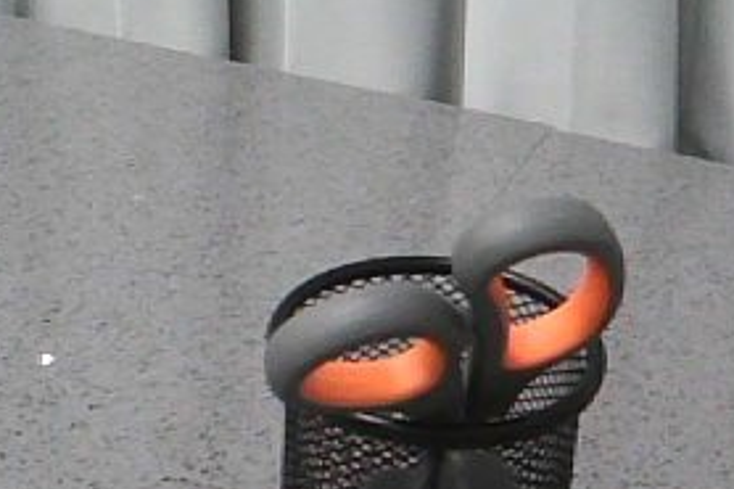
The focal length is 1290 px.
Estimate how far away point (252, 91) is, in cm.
74.8
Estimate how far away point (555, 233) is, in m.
0.27
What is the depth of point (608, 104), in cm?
72.7
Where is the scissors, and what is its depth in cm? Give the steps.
Position in the image: (468, 376)
Opposite edges: (314, 406), (622, 250)
Size in pixels = √((622 − 314)² + (406 − 250)²) = 345 px
Actual size ≈ 7.9 cm
Distance = focal length × actual size ÷ size in pixels = 1290 × 7.9 ÷ 345 = 29.5 cm
